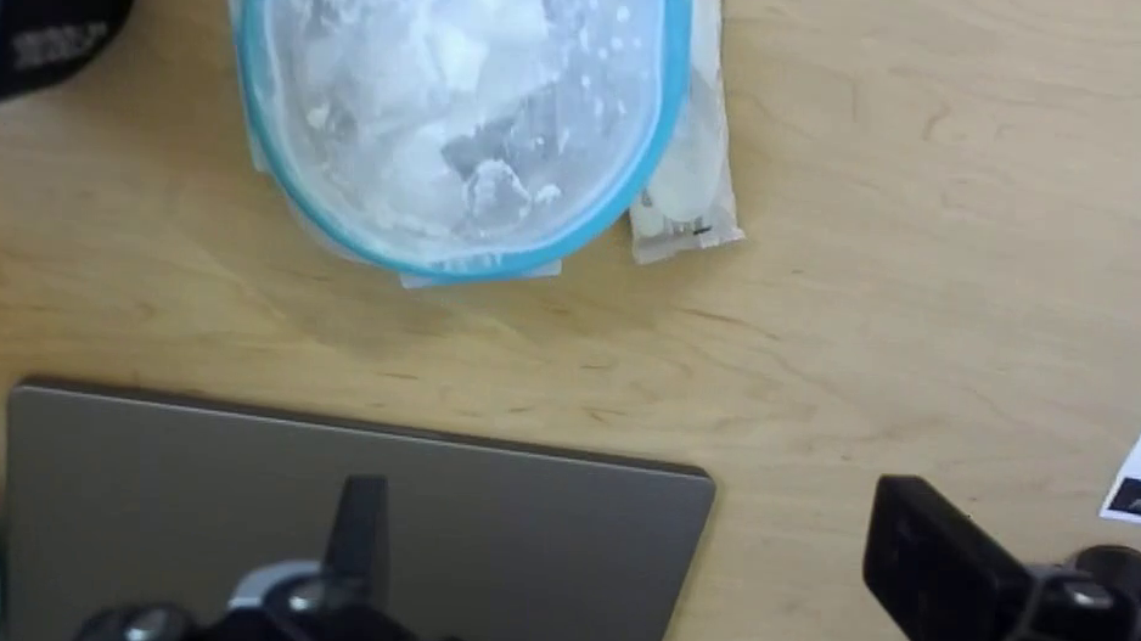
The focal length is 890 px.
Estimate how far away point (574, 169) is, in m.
0.335
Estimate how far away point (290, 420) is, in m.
0.441
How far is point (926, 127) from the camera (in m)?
0.426
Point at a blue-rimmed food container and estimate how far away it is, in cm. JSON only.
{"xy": [465, 113], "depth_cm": 32.6}
